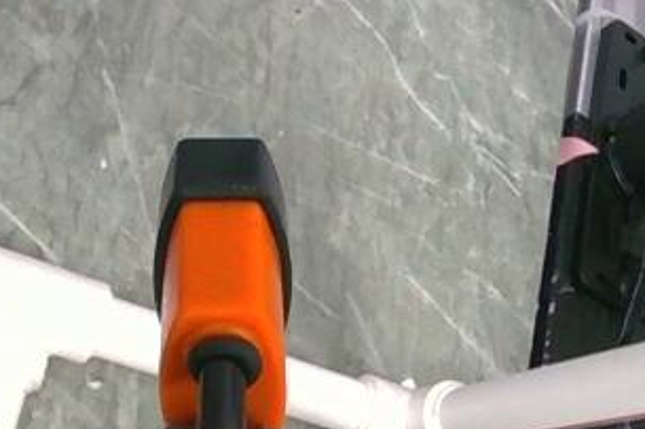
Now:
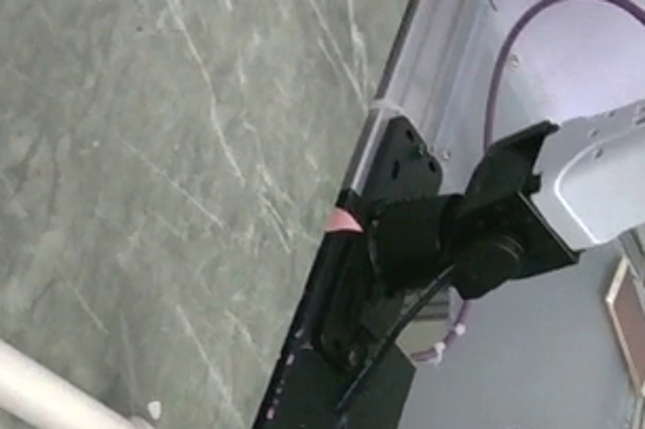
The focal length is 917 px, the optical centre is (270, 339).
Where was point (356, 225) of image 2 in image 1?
[591, 148]
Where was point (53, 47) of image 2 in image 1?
[215, 52]
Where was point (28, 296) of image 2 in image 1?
hidden
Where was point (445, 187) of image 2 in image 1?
out of view
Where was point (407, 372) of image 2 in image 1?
out of view
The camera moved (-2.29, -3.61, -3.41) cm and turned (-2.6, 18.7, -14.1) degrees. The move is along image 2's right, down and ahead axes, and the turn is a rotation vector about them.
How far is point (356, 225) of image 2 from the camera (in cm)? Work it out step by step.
In image 1: (591, 148)
Lens distortion: small
Without the rotation = (591, 148) rotated by (2.6, -18.7, 14.1) degrees = (323, 162)
Shift in y = 162 - 225 = -63 px
Pixels from centre = 162 - 339 = -177 px
Depth = (focal length * move down - pixels from centre * move ahead) / shift = (917 * (-3.61) - (-177) * (-3.41)) / (-63) = (-3310.37 - 603.57) / (-63) = -3913.94 / (-63) = 62.1 cm
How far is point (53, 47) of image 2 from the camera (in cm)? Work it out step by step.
In image 1: (215, 52)
Lens distortion: small
Without the rotation = (215, 52) rotated by (2.6, -18.7, 14.1) degrees = (-17, -58)
Shift in y = -58 - 47 = -105 px
Pixels from centre = -58 - 339 = -397 px
Depth = (focal length * move down - pixels from centre * move ahead) / shift = (917 * (-3.61) - (-397) * (-3.41)) / (-105) = (-3310.37 - 1353.77) / (-105) = -4664.14 / (-105) = 44.4 cm
